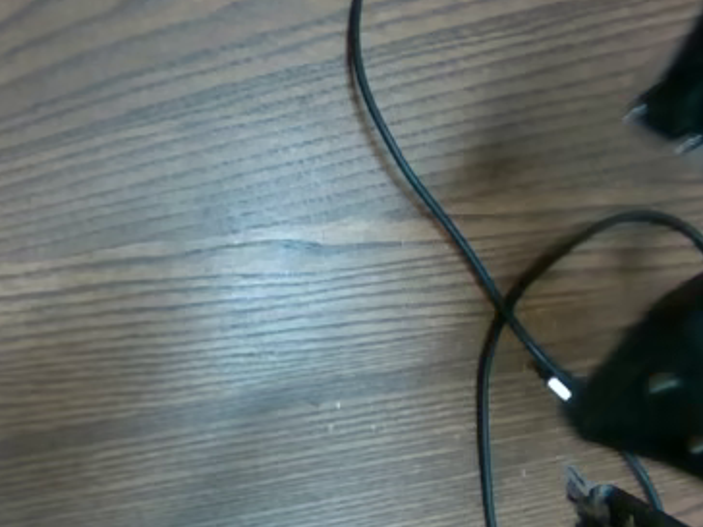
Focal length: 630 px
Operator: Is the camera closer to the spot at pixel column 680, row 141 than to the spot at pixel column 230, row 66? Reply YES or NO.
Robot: YES
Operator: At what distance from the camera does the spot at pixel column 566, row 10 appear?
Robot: Approximately 13 inches
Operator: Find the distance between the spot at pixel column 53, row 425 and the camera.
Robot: Approximately 10 inches
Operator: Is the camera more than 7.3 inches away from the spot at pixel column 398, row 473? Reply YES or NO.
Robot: YES
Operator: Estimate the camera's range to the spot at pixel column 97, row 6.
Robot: Approximately 11 inches
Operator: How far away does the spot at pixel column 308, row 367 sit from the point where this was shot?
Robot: Approximately 11 inches
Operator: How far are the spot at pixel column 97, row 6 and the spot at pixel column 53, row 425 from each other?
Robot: Approximately 7 inches
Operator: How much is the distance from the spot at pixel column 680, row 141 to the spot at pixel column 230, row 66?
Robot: Approximately 7 inches
